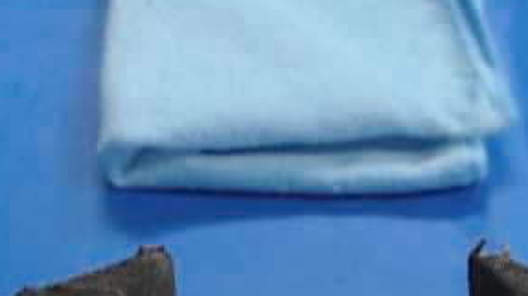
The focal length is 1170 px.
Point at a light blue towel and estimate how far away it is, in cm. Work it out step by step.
Pixel: (287, 52)
Opposite edges: (105, 33), (486, 33)
Size in pixels = 486 - 105 = 381 px
Physical size: about 14.8 cm
Distance = focal length * physical size / size in pixels = 1170 * 14.8 / 381 = 45.4 cm
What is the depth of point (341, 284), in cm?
38.6
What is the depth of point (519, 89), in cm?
44.6
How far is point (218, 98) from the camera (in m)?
0.424
